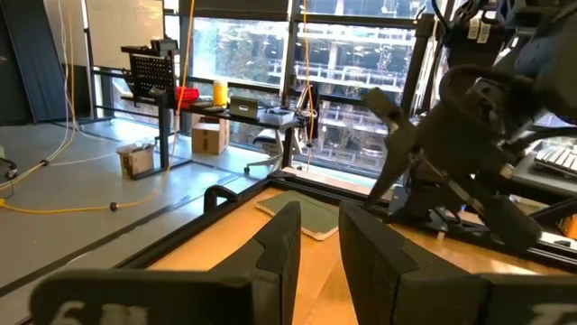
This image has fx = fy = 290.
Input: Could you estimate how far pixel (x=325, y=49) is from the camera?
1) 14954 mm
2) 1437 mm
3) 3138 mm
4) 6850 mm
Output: 3)
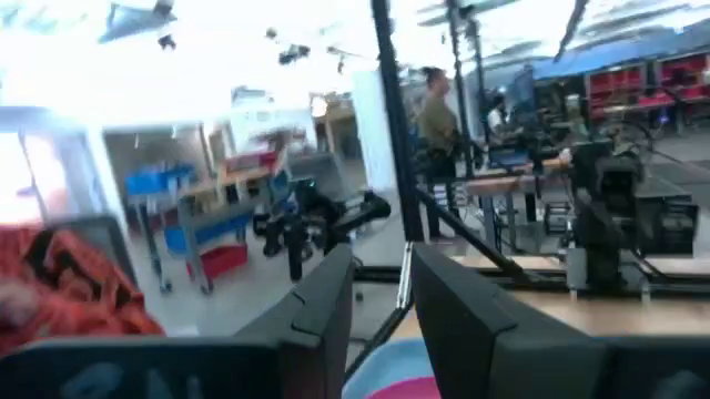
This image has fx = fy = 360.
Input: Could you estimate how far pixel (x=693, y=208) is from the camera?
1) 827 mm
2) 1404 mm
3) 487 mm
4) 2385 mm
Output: 3)
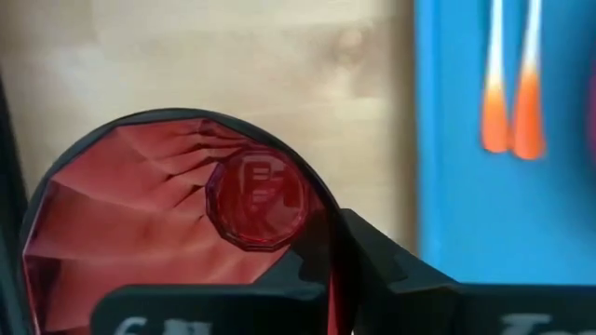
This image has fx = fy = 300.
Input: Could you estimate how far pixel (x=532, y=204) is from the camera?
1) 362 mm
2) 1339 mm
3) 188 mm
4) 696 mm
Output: 3)
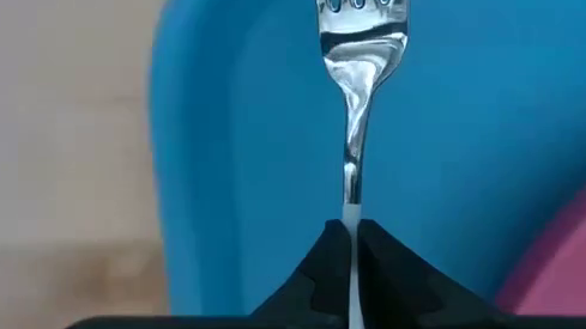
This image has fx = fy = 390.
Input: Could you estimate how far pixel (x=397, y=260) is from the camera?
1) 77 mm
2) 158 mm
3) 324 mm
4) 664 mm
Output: 1)
